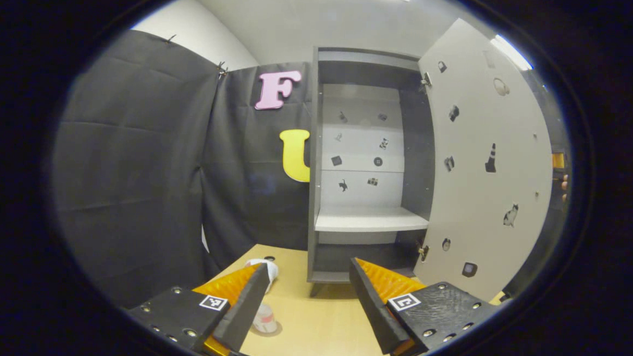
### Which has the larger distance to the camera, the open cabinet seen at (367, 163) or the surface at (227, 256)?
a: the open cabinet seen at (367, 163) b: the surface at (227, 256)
b

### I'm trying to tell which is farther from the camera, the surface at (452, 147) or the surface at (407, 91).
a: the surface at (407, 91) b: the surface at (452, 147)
a

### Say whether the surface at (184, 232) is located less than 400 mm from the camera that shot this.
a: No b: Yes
a

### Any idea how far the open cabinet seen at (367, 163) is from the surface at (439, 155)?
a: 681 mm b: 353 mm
b

